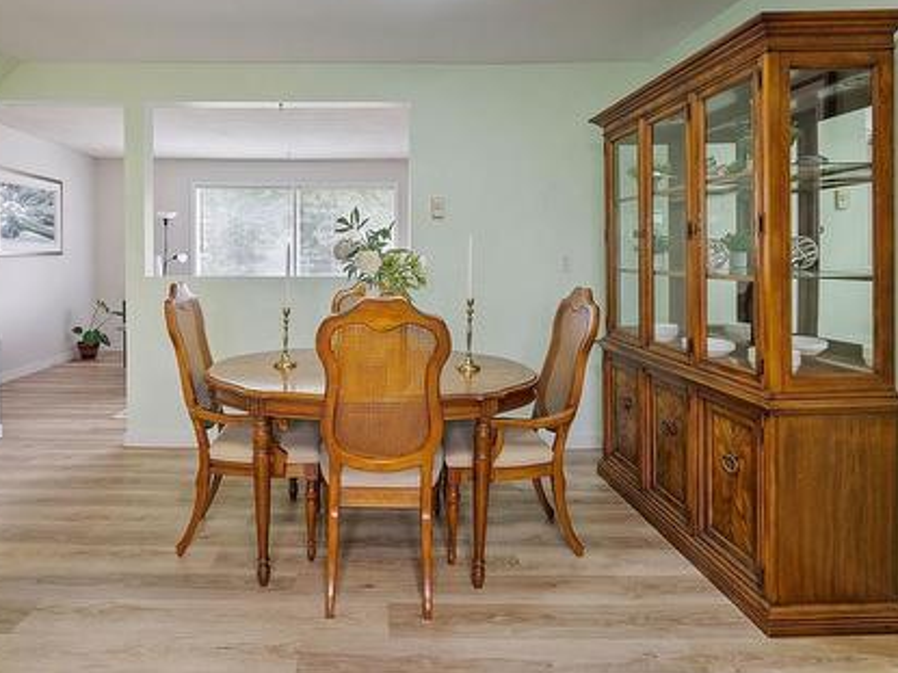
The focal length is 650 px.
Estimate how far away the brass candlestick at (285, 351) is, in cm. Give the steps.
Edge pixels: (285, 306), (285, 371)
Physical size ≈ 27.8 cm
Size in pixels = 371 - 306 = 65 px
Distance = focal length × physical size / size in pixels = 650 × 27.8 / 65 = 278.0 cm
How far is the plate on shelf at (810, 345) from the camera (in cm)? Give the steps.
Edge pixels: (791, 341), (828, 346)
Physical size ≈ 11.8 cm
Size in pixels = √((828 - 791)² + (346 - 341)²) = 37 px
Distance = focal length × physical size / size in pixels = 650 × 11.8 / 37 = 207.3 cm
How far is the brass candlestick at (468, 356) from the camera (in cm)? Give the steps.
Edge pixels: (465, 300), (470, 376)
Physical size ≈ 30.6 cm
Size in pixels = √((470 - 465)² + (376 - 300)²) = 76 px
Distance = focal length × physical size / size in pixels = 650 × 30.6 / 76 = 261.7 cm
